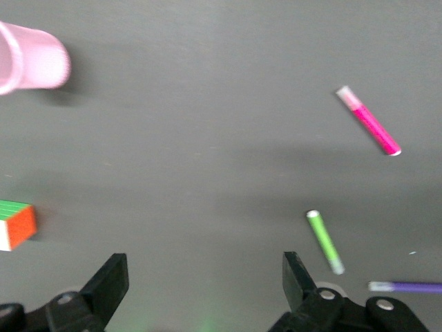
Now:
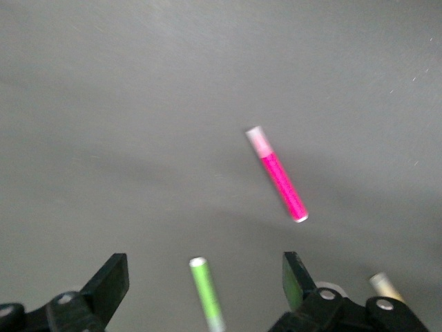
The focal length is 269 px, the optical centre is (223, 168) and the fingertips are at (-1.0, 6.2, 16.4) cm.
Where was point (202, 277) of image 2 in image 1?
[320, 226]
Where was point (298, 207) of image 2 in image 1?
[391, 145]
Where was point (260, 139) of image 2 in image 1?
[349, 96]
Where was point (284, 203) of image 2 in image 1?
[378, 143]
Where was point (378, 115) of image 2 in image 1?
out of view
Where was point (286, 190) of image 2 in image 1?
[379, 132]
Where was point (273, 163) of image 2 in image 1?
[365, 113]
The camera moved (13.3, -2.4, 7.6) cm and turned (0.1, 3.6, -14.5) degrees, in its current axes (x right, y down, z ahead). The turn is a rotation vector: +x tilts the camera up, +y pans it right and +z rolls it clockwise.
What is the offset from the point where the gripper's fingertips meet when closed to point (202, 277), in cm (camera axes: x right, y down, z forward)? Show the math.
In image 1: (320, 226)
Lens distortion: small
Corrected for the turn = (320, 226) rotated by (-0.1, -3.6, 14.5) degrees = (284, 245)
Disparity in x = 284 - 202 = 82 px
Pixels from centre = 284 - 223 = 61 px
Depth = (focal length * move right - pixels from centre * move ahead) / disparity = (269 * 13.3 - 61 * 7.6) / 82 = (3577.7 - 463.6) / 82 = 3114.1 / 82 = 38.0 cm
Right of the camera = (x - centre x) * depth / focal length = (202 - 223) * 38.0 / 269 = -3.0 cm
Down from the camera = (y - centre y) * depth / focal length = (277 - 168) * 38.0 / 269 = 15.4 cm
From the fingertips = (right, down, depth) - fingertips = (-3.0, 15.4, 38.0) - (-1.0, 6.2, 16.4) = (-2.0, 9.2, 21.6) cm
Would the fingertips close on that exact spot? no
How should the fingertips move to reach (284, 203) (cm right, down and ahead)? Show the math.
In image 1: (378, 143)
Lens distortion: small
Corrected for the turn = (378, 143) rotated by (-0.1, -3.6, 14.5) degrees = (358, 180)
Disparity in x = 358 - 284 = 74 px
Pixels from centre = 358 - 223 = 135 px
Depth = (focal length * move right - pixels from centre * move ahead) / disparity = (269 * 13.3 - 135 * 7.6) / 74 = (3577.7 - 1026) / 74 = 2551.7 / 74 = 34.5 cm
Right of the camera ≈ 8.0 cm
Down from the camera ≈ 4.4 cm
From the fingertips = (right, down, depth) - fingertips = (8.0, 4.4, 34.5) - (-1.0, 6.2, 16.4) = (9.0, -1.8, 18.1) cm
Would the fingertips close on that exact spot? no
